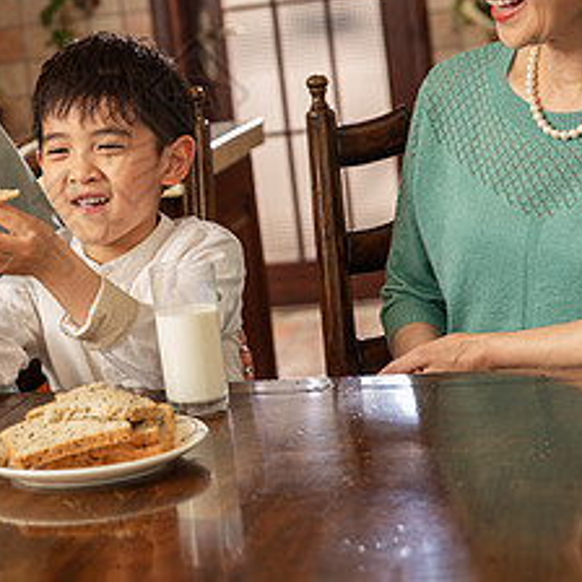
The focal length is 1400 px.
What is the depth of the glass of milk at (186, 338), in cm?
138.9
